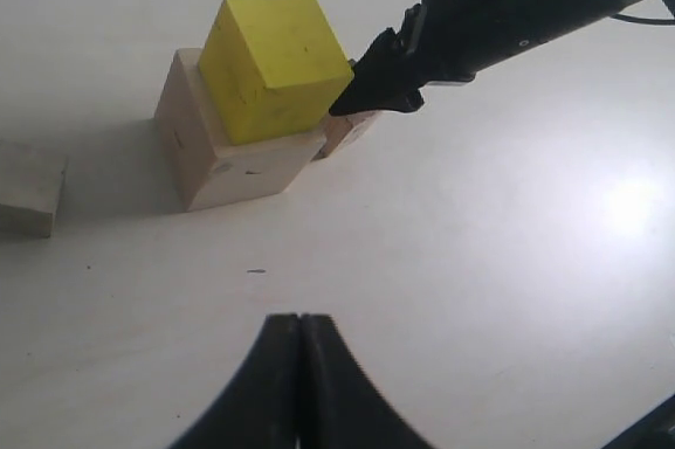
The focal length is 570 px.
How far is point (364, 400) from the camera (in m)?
0.083
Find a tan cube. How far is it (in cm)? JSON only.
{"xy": [219, 172], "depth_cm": 35.6}
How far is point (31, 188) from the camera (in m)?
0.328
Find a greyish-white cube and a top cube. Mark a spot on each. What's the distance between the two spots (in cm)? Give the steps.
Greyish-white cube: at (23, 182), depth ≈ 32.7 cm
Top cube: at (273, 63), depth ≈ 30.0 cm
Difference in the image plane ≈ 15.4 cm
Depth difference = 32.7 − 30.0 = 2.7 cm
Total distance = √(difference in the image plane² + depth difference²) = √(15.4² + 2.7²) = 15.6 cm
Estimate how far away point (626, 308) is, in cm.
53.7
